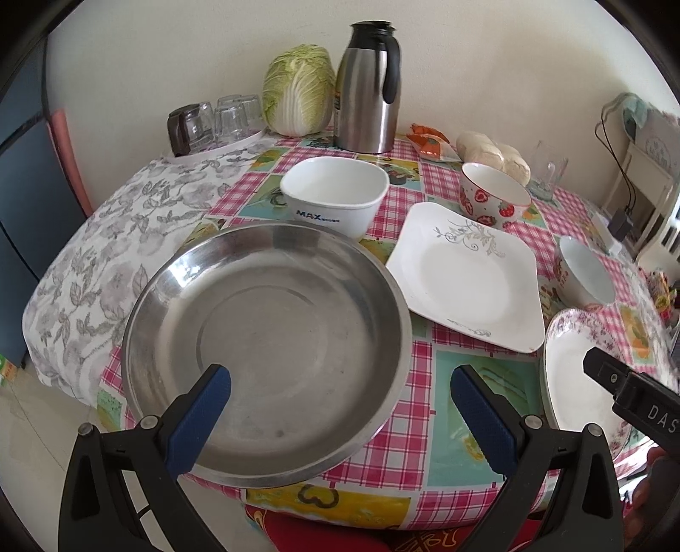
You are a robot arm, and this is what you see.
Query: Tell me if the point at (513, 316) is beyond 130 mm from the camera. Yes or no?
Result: yes
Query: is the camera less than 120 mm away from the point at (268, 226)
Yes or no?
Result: no
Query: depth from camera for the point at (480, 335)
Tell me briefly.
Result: Approximately 190 mm.
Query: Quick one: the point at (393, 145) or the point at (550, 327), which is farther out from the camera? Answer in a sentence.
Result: The point at (393, 145) lies farther out.
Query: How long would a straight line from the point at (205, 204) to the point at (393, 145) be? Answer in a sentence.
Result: That's roughly 380 mm.
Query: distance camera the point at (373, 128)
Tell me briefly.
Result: 412 mm.
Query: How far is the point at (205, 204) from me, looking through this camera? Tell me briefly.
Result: Close to 328 mm.
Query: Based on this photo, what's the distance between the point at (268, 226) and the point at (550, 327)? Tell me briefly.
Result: Just about 296 mm.
